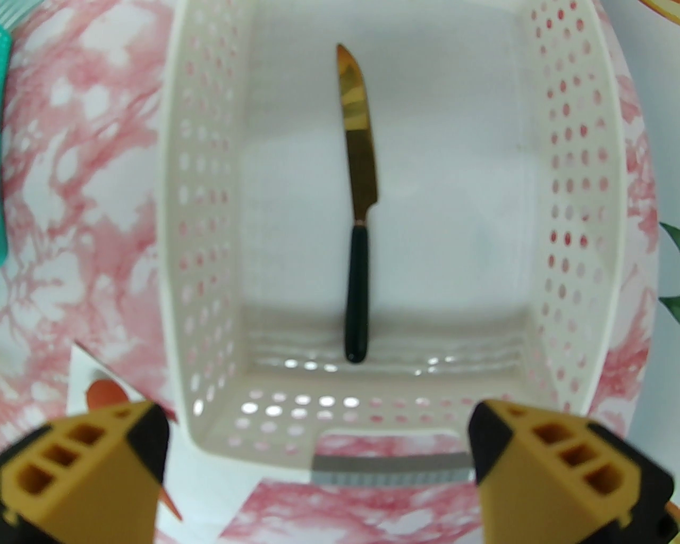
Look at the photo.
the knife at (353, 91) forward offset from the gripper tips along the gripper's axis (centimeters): 16.0
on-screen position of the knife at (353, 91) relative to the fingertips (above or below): above
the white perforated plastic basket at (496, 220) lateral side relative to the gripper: right
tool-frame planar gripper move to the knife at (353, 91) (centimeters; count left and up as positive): -1.8, +8.2
